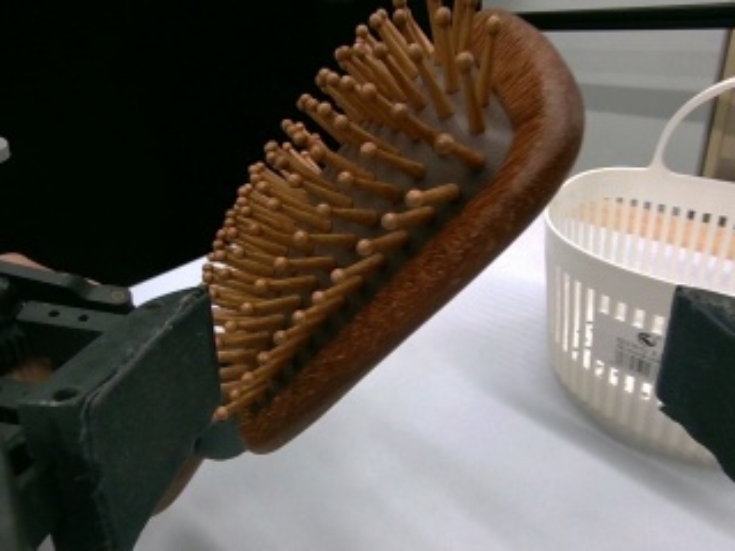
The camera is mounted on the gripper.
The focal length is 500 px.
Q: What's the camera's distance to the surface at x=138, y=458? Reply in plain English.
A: The photo places the surface at x=138, y=458 at a depth of 7.0 cm.
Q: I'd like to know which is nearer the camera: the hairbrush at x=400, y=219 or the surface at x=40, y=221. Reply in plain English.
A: Of the hairbrush at x=400, y=219 and the surface at x=40, y=221, the camera is closer to the hairbrush at x=400, y=219.
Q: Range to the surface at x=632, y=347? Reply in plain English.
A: From the viewpoint of this photo, the surface at x=632, y=347 is 21.9 cm away.
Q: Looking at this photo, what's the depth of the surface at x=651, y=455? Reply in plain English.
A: The range from the camera to the surface at x=651, y=455 is 23.8 cm.
